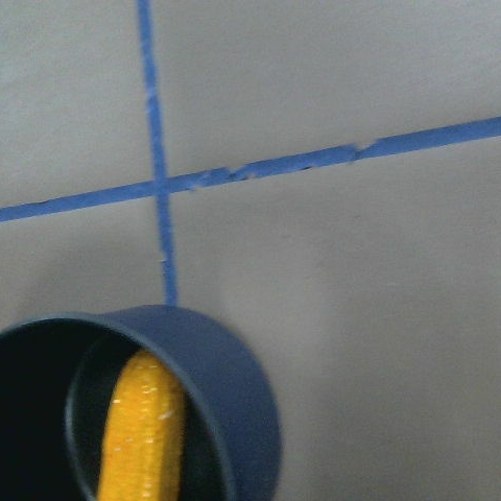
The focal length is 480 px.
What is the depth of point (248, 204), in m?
0.298
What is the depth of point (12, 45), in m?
0.345
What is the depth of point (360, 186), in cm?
27.9
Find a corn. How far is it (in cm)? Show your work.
Pixel: (142, 446)
Edge pixels: (106, 423), (182, 431)
Span in the image = √((182 - 106)² + (431 - 423)²) = 76 px
Actual span ≈ 4.4 cm
Depth = focal length × actual span / span in the image = 480 × 4.4 / 76 = 27.8 cm
